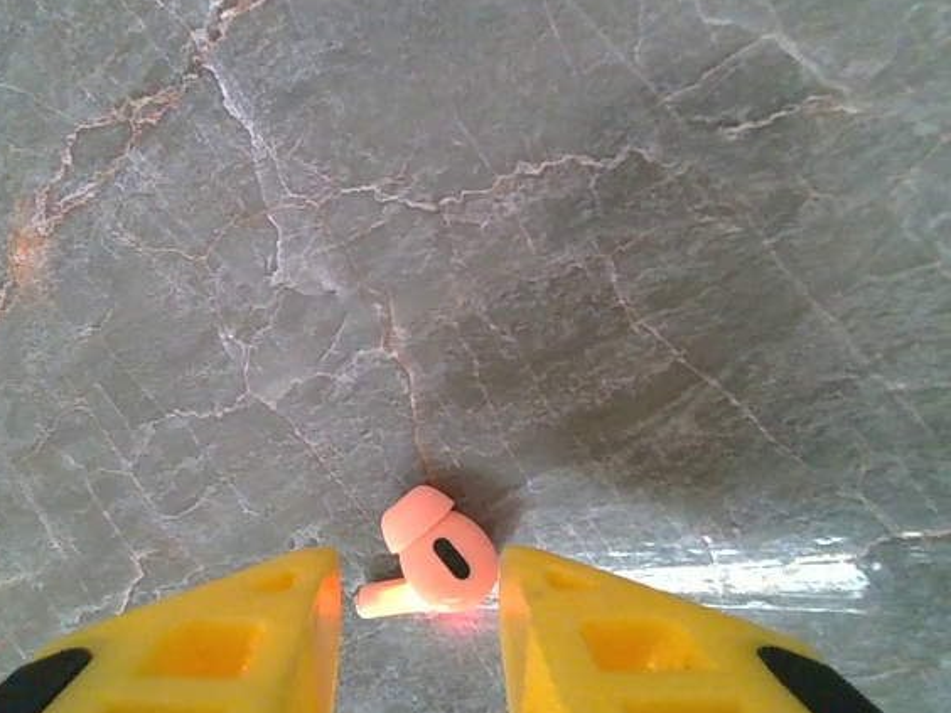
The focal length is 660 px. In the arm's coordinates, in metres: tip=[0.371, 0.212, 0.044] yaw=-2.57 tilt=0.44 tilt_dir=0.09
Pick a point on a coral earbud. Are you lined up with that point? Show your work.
Coral earbud: pixel (447, 555)
Spot straight below the gripper: (466, 510)
Offset right in the picture ≈ -0.002 m
Offset up in the picture ≈ -0.006 m
Picture right, in the arm's axes = (cos(yaw), sin(yaw)) = (cos(-2.57), sin(-2.57)) = (-0.841, -0.541)
Picture up, in the arm's axes = (-sin(yaw), cos(yaw)) = (0.541, -0.841)
Move = offset right * picture right + offset up * picture up = -0.002 * (-0.841, -0.541) + (-0.006) * (0.541, -0.841) = (-0.002, 0.006) m
New position = tip + move = (0.371, 0.212) + (-0.002, 0.006) = (0.369, 0.218) m
Distance to move = sqrt((-0.002)^2 + 0.006^2) = 0.006 m
Lined up (within 0.02 m)? 0.006 < 0.02, so yes
